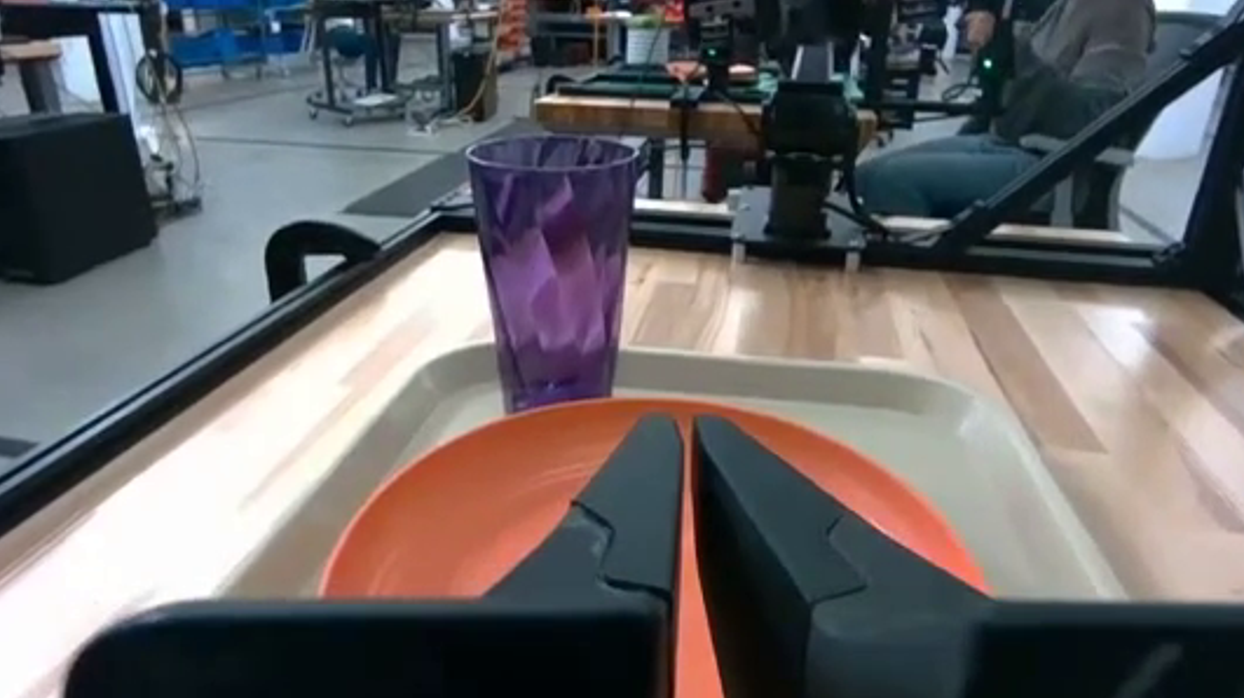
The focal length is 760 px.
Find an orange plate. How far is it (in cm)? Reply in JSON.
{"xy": [469, 509], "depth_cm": 32.3}
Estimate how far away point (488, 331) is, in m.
0.56
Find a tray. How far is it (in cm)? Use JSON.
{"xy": [942, 439], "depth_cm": 43.7}
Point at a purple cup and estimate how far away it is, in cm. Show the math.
Position in the image: (551, 181)
Opposite edges: (485, 278), (624, 257)
Apparent size = sqrt((624 - 485)^2 + (278 - 257)^2) = 141 px
Real size ≈ 7.3 cm
Distance = focal length * real size / apparent size = 760 * 7.3 / 141 = 39.3 cm
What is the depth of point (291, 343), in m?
0.54
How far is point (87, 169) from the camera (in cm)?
284.9
